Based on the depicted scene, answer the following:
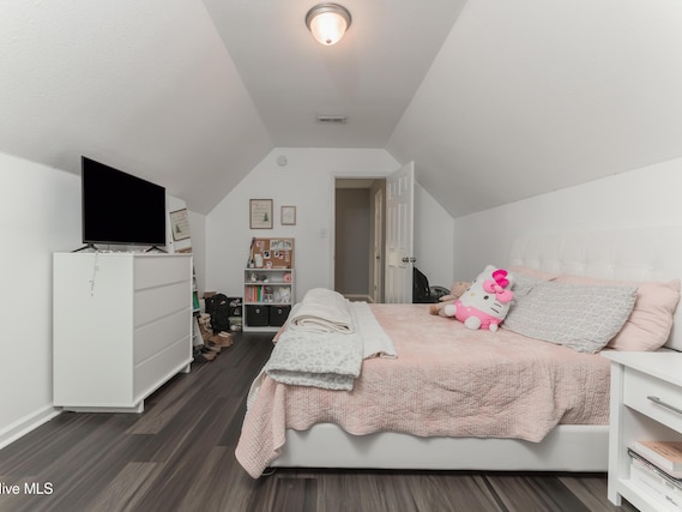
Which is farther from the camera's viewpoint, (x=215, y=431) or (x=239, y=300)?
(x=239, y=300)

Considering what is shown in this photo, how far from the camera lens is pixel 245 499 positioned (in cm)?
130

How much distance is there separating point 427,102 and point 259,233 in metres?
2.54

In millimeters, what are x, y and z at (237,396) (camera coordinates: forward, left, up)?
(2225, 701, -948)

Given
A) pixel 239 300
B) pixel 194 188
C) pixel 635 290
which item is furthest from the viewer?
pixel 239 300

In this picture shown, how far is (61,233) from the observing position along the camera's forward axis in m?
1.95

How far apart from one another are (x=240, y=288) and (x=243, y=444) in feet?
10.3

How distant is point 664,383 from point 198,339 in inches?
121

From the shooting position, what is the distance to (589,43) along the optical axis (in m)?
1.48

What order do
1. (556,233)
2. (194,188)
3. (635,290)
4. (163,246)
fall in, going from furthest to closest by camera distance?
(194,188)
(163,246)
(556,233)
(635,290)

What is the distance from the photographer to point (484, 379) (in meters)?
1.43

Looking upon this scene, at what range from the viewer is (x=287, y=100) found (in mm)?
2883

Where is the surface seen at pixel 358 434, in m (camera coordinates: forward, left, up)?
(1.39, -0.07, -0.74)

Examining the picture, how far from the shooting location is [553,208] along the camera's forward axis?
2525mm

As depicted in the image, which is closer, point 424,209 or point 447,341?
point 447,341

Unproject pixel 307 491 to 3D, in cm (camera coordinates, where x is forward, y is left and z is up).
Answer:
(136, 14, -96)

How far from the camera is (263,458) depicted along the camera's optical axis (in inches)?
53.0

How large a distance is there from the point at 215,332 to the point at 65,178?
2.13 meters

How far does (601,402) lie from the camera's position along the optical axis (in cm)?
146

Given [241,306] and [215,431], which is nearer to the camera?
[215,431]

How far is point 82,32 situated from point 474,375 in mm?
2225

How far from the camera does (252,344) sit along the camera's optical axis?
3458 millimetres

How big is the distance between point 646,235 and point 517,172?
1097 mm
